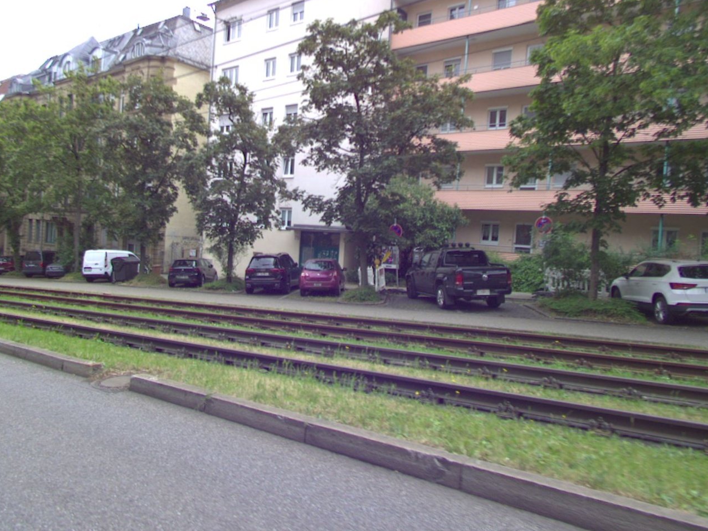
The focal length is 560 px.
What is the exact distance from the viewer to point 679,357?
836 cm

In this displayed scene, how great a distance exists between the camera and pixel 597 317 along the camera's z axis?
15176mm

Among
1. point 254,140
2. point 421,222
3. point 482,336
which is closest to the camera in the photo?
point 482,336

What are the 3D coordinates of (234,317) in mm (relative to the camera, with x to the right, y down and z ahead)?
(-2496, 1045, 11396)

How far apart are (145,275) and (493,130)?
18593 millimetres

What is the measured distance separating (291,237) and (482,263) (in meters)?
13.7

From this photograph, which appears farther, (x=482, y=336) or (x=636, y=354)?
(x=482, y=336)

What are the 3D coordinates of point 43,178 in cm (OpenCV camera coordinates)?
(-2036, -551, 3435)

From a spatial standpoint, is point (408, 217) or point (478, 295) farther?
point (408, 217)

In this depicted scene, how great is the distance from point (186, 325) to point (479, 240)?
19.3m

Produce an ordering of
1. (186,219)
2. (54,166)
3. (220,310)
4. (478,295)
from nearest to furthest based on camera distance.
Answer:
1. (220,310)
2. (478,295)
3. (54,166)
4. (186,219)

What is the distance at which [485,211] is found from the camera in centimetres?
2834

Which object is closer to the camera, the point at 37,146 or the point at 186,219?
the point at 37,146

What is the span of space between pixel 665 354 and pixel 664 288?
705 cm

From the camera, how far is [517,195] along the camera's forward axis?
2586 centimetres

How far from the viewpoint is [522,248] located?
23873mm

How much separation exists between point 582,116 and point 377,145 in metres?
6.36

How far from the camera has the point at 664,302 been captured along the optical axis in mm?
14835

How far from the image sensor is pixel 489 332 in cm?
1010

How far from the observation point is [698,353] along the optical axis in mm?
8415

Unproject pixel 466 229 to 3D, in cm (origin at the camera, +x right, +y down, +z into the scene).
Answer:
(564, -177, 2893)

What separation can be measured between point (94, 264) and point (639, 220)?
27.0 metres

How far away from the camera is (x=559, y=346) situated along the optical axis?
30.1ft
